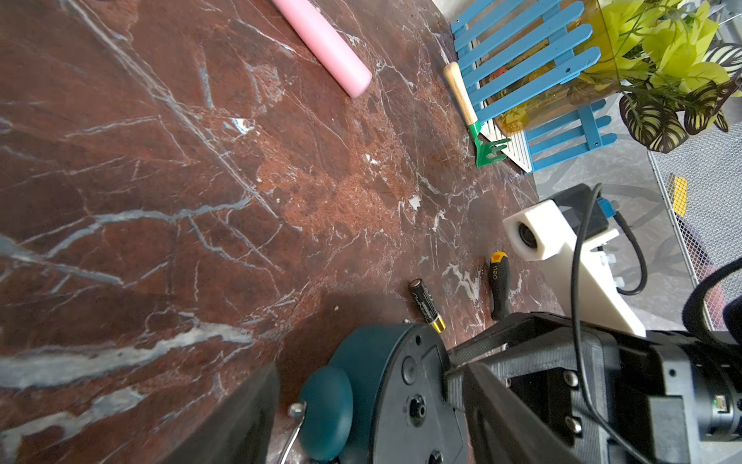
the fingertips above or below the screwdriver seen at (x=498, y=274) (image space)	Below.
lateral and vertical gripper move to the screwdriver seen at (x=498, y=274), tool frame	Right by 0.17 meters and down by 0.12 meters.
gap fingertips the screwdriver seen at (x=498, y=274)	0.30 meters.
